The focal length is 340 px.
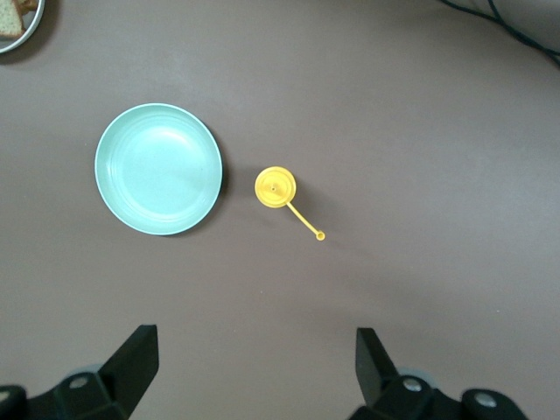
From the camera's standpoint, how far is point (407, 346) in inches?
21.69

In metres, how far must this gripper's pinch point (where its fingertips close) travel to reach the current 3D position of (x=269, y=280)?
0.390

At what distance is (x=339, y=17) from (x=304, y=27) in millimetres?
54

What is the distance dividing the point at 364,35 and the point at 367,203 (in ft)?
0.817

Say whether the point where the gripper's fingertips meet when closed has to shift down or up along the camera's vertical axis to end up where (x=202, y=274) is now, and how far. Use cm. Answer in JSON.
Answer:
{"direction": "down", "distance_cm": 4.4}

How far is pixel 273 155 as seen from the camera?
524mm

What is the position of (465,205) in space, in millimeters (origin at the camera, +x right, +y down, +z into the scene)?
(281, -9, 517)

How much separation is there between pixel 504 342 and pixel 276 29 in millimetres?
608

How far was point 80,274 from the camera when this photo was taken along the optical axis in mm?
567

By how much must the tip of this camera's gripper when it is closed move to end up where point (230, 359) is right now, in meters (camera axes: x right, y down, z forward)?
(-0.077, 0.191, 0.408)

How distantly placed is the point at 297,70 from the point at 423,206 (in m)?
0.282

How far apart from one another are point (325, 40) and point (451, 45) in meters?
0.185

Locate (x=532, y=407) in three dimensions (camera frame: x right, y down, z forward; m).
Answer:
(0.411, 0.322, 0.553)

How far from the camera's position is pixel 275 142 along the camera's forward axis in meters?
0.522

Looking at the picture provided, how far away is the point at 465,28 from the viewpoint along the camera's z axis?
0.487 meters

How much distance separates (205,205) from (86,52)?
30.2cm

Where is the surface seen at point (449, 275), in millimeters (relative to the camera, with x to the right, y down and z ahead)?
(264, 101, 532)

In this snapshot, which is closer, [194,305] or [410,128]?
[410,128]

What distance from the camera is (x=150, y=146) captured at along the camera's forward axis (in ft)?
1.728

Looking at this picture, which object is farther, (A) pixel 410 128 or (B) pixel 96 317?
(B) pixel 96 317

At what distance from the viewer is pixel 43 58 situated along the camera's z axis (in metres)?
0.526

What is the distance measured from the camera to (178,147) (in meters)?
0.525

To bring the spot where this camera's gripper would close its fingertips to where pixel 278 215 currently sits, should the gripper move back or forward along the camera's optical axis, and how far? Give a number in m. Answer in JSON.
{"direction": "forward", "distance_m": 0.371}

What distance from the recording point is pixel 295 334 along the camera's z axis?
55.9cm

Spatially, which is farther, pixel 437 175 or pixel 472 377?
pixel 472 377
